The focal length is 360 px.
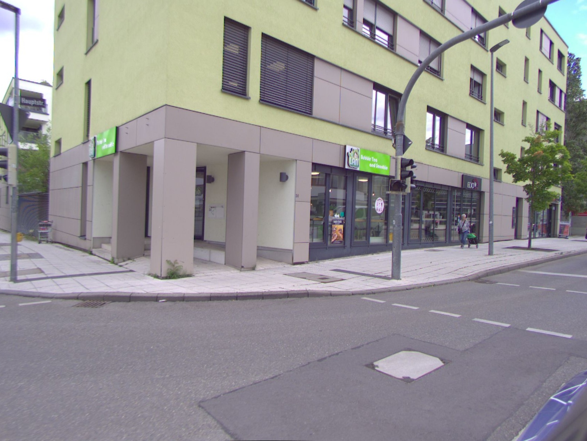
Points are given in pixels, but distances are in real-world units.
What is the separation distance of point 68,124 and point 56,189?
3.55 metres

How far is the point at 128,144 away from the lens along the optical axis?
33.1ft

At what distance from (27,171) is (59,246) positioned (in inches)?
311

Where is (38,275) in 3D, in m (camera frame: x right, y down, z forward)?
(-6.15, 1.26, 8.40)

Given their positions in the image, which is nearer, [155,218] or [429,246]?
[155,218]

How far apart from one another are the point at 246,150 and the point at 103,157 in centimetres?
610

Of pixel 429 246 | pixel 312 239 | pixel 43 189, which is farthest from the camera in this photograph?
pixel 43 189

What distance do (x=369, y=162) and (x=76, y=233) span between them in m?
11.9

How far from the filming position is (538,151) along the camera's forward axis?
17.9 m

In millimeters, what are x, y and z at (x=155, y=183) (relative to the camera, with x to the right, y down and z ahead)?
(-3400, -876, 8734)

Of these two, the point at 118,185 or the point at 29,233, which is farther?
the point at 29,233

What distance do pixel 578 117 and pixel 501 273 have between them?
1766 inches

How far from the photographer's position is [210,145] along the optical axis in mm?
9564

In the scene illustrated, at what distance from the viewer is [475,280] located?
934cm

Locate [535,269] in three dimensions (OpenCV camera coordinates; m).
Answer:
(7.31, 1.43, 11.59)

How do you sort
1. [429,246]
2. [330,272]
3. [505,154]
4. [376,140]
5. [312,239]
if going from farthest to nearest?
[505,154] > [429,246] > [376,140] > [312,239] > [330,272]

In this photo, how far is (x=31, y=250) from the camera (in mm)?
12401

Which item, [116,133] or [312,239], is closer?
[116,133]

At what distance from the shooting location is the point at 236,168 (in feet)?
33.7

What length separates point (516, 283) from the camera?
9.03 m

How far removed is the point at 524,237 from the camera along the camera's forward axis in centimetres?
2576

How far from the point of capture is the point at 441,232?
62.2 ft

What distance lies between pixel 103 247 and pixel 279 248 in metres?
6.43
